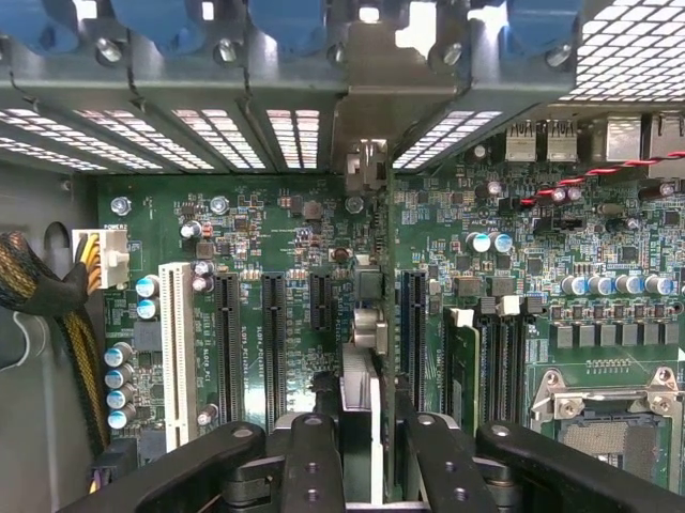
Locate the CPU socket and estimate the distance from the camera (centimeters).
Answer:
(610, 422), 19.8 centimeters

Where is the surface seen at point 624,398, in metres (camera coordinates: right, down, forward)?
(0.130, 0.063, 0.191)

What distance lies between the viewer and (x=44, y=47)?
6.8cm

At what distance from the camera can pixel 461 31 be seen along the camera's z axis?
0.076m

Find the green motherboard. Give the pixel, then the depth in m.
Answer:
(269, 230), 0.184 m

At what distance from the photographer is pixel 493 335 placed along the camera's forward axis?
189mm

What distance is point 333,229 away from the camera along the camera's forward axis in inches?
7.32

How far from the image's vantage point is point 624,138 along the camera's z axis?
0.164m

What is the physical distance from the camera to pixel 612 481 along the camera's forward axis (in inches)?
3.16

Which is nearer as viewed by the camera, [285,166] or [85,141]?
[85,141]

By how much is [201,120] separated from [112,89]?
0.076ft

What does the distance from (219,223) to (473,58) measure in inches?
5.21

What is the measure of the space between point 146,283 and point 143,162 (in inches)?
2.01

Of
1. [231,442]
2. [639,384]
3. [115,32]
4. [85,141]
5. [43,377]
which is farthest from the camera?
[639,384]

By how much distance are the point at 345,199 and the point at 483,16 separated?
0.115m

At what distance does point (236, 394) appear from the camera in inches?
7.32

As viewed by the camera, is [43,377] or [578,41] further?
[43,377]

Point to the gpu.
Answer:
(364, 330)

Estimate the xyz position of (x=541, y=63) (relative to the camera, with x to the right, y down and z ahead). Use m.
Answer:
(0.037, -0.037, 0.078)

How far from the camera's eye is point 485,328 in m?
0.189
